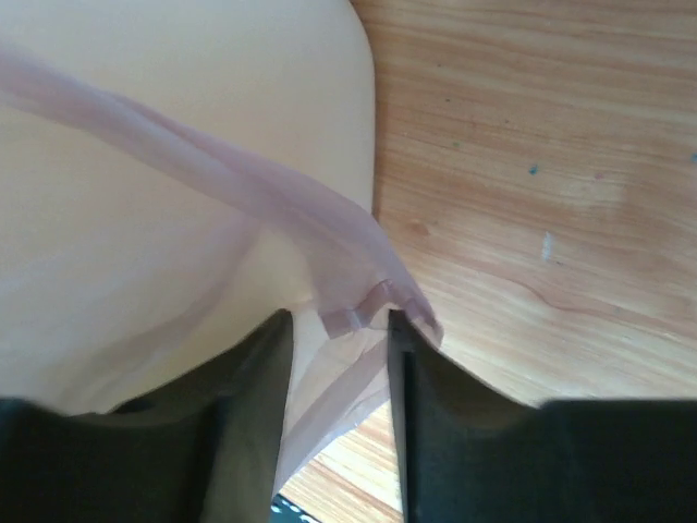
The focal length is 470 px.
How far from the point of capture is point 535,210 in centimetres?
16.5

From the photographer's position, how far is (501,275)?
183 mm

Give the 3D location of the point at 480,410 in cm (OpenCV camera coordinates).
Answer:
(2.1, 2.3, 7.2)

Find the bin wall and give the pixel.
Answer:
[258, 98]

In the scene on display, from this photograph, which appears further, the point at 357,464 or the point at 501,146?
the point at 357,464

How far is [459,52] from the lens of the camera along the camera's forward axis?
157 millimetres

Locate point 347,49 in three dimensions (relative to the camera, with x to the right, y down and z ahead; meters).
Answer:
(0.000, -0.077, 0.169)

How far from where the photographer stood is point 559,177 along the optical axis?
15.6cm

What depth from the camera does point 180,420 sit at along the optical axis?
0.064 meters

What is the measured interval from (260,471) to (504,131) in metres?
0.129

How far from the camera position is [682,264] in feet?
0.479

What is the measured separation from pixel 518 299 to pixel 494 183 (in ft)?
0.156

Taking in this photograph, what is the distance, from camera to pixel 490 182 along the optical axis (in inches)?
6.69

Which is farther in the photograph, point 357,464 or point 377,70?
point 357,464

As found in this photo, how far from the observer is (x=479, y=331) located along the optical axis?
0.200 meters

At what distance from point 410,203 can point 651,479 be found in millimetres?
167

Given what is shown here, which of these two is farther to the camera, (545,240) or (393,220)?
(393,220)

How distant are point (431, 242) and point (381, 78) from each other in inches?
2.66
